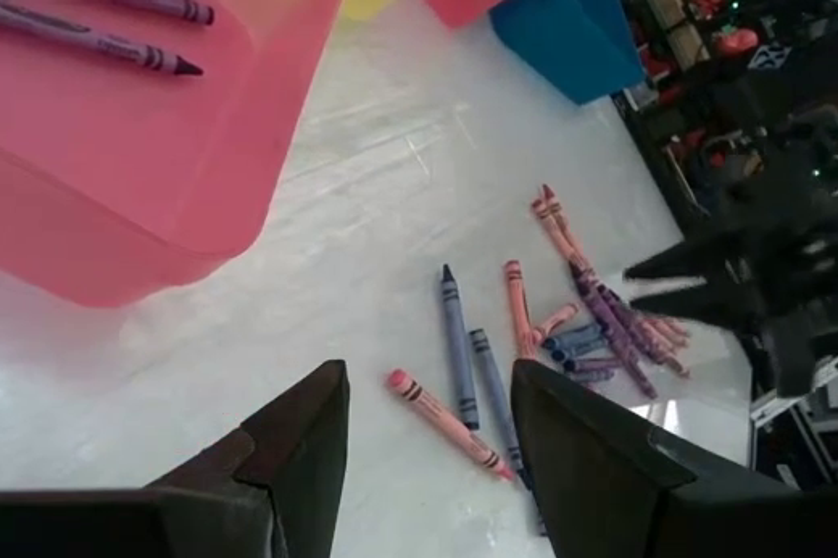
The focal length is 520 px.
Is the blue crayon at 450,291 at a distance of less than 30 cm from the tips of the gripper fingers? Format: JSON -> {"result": true}
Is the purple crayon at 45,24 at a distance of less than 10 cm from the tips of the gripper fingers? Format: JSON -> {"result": false}
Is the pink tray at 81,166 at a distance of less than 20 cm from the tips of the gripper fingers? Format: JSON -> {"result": true}
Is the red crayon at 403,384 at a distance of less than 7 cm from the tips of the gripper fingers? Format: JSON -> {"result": false}
